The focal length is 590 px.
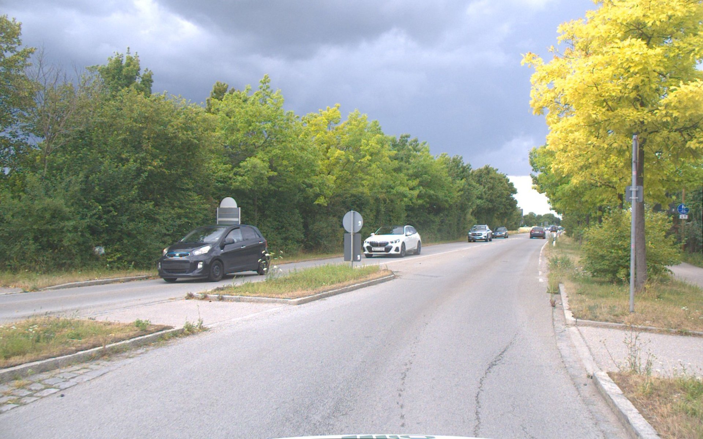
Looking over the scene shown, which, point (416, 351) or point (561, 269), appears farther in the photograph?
point (561, 269)

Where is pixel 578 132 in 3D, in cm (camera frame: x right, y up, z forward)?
(392, 141, 1046)

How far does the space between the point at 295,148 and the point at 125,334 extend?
809 inches

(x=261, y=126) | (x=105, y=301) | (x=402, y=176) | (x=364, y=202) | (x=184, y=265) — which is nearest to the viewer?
(x=105, y=301)

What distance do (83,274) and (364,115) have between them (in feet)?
70.1

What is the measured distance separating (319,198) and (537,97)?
67.0ft

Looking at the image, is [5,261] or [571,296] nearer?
[571,296]

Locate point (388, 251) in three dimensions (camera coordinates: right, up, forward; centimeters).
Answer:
(147, -159, 2807)

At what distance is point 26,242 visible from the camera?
605 inches

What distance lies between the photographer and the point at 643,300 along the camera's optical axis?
31.8 feet

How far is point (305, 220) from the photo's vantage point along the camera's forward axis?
112ft

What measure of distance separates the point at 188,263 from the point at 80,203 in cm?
430

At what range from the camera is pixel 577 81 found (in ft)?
32.8

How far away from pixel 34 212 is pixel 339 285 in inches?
357

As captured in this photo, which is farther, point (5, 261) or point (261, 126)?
point (261, 126)

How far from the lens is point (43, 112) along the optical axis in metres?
16.6

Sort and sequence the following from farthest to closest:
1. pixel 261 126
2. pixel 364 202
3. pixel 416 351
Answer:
pixel 364 202
pixel 261 126
pixel 416 351

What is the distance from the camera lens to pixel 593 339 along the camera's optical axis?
7.40 meters

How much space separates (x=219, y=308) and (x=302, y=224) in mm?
20722

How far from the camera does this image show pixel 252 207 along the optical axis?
26.3m

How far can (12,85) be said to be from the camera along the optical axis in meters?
19.0

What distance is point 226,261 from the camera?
15.7 meters

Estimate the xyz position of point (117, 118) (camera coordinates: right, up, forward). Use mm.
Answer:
(-7870, 3050, 19402)
